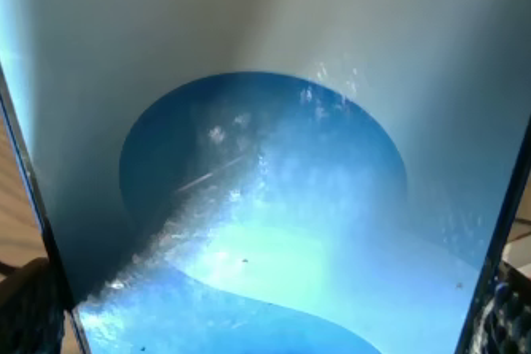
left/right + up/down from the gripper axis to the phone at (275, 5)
0.001 meters to the right and 0.056 meters up

